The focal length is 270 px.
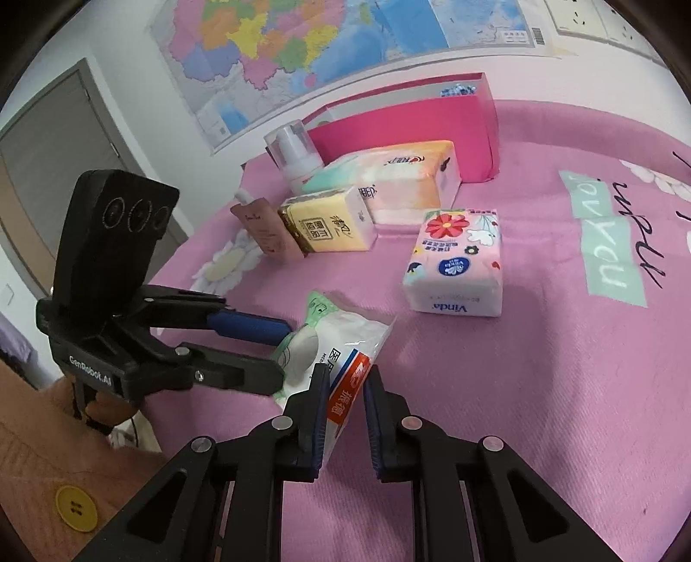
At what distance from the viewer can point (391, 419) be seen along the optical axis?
0.263 ft

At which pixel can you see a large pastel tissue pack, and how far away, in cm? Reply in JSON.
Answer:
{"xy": [389, 182], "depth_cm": 18.3}

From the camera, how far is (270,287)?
0.236 metres

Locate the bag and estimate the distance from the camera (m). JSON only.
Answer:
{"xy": [311, 342], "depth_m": 0.142}

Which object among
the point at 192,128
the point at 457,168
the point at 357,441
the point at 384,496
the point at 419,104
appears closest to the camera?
the point at 384,496

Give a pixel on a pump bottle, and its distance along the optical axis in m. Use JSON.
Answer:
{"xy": [294, 156], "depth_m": 0.235}

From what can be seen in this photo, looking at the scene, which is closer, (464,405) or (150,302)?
(464,405)

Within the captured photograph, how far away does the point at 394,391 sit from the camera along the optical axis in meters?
0.127

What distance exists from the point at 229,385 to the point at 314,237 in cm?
15.1

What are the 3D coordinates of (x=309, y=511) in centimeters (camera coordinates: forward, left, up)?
(9.6, 1.8, -9.7)

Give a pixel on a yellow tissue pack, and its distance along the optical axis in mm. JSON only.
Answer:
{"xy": [328, 225], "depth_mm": 204}

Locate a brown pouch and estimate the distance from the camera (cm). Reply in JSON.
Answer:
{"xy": [259, 225], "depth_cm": 23.3}

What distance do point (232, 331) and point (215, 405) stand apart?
5.6 centimetres

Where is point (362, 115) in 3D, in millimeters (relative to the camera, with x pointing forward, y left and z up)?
(220, -15, 191)

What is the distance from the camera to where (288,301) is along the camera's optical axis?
211mm

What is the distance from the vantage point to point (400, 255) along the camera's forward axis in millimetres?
196

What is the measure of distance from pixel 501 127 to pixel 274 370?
40.9cm

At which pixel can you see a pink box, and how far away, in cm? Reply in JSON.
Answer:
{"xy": [410, 126], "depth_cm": 20.8}

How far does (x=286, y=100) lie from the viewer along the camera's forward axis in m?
0.443

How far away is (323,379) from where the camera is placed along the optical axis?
105 millimetres

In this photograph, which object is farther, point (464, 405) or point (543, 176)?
point (543, 176)

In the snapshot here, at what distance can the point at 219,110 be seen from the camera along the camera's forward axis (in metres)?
0.535

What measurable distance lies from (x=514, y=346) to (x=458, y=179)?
179mm
